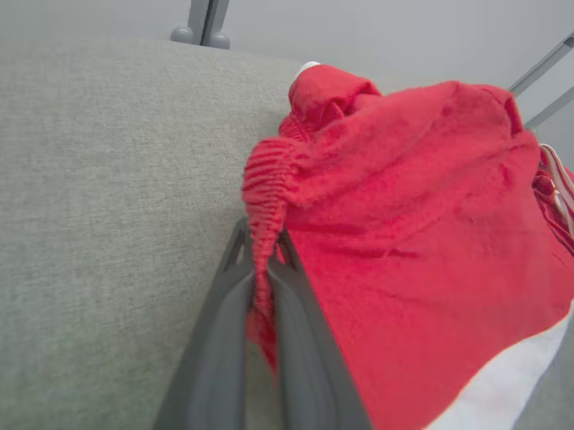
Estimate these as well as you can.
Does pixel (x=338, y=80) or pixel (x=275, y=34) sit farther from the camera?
pixel (x=275, y=34)
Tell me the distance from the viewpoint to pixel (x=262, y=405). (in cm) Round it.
11 centimetres
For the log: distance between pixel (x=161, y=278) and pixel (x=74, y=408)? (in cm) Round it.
5 centimetres
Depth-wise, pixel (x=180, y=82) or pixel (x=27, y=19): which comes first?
pixel (x=180, y=82)
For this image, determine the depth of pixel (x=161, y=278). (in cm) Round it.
13 centimetres
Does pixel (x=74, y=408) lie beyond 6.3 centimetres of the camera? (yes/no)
yes
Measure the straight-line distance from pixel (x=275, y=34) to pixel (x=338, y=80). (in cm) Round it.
48 centimetres
